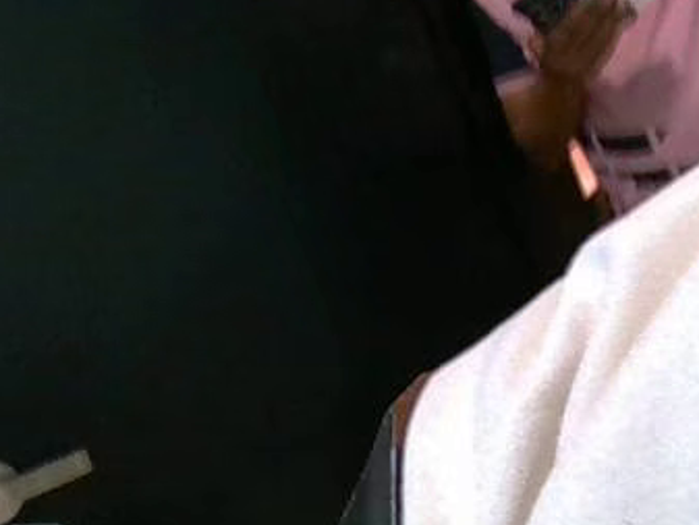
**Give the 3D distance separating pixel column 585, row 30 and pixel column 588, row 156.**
Around 250 millimetres, point to point.

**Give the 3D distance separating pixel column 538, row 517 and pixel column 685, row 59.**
Around 1039 millimetres, point to point.

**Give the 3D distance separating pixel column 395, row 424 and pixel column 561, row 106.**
Around 1004 millimetres, point to point.

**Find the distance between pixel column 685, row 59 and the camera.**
Close to 994 millimetres.

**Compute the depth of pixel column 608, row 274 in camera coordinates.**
Roughly 78 millimetres from the viewpoint.

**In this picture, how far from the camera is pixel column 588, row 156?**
1109 millimetres from the camera.

